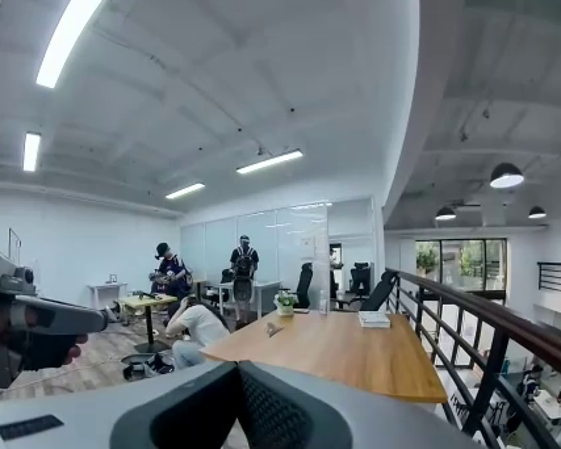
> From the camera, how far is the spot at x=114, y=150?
3.534m
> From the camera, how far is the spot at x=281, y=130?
3.820m
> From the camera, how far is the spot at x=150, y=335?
2.089m
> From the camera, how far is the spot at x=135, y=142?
3.536m
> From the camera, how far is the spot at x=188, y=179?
5.262m
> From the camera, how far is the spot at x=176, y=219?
6.029m
